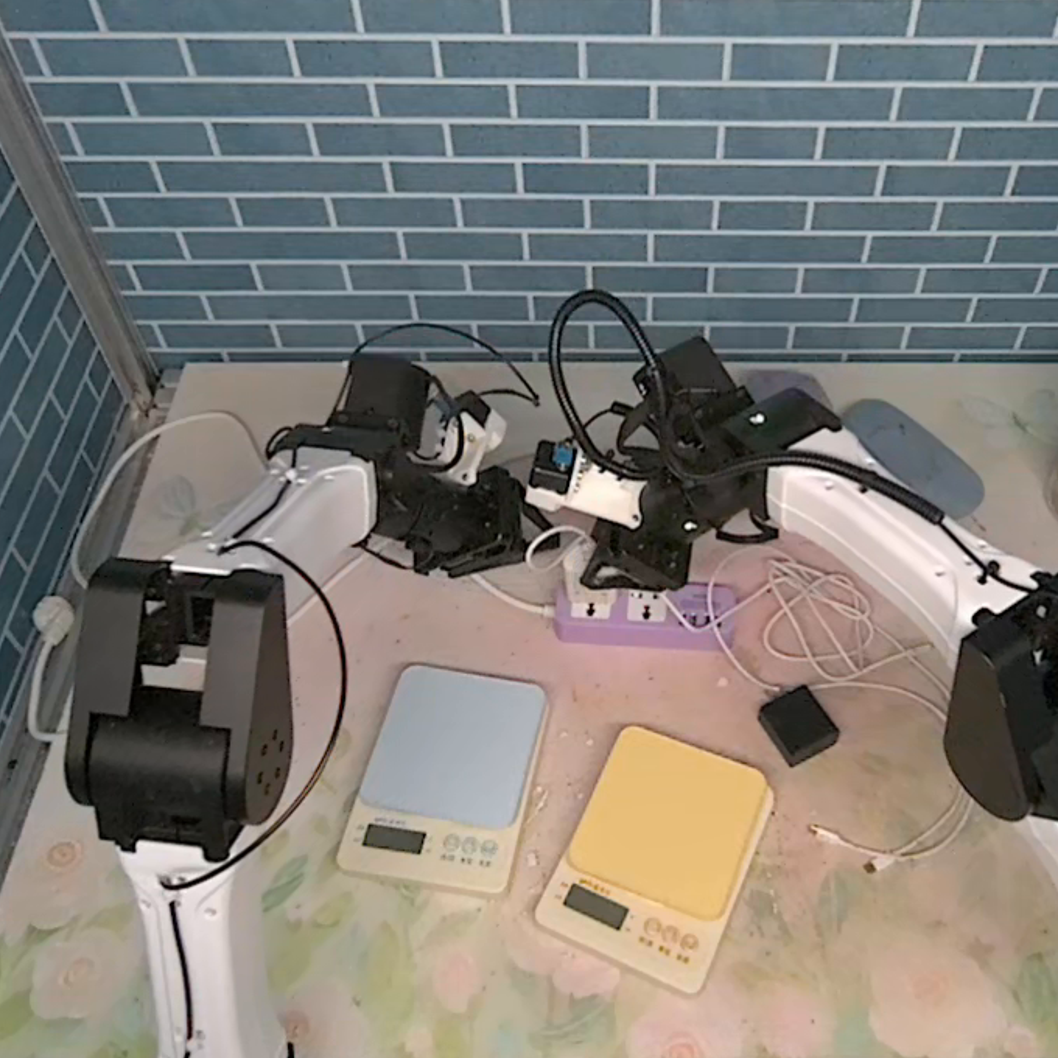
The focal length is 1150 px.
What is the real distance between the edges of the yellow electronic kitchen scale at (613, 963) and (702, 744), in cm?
17.7
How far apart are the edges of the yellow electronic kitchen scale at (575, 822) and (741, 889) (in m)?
0.136
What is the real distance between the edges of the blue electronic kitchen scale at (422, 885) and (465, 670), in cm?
17.1
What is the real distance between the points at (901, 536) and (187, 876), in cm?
42.7
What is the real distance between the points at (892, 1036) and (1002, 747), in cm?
32.8
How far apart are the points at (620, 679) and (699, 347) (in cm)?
32.7
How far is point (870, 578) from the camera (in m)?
0.693
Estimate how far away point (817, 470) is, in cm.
71.2
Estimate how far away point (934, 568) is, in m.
0.653
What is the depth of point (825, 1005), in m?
0.835
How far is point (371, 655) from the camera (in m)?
1.017
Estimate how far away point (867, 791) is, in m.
0.939
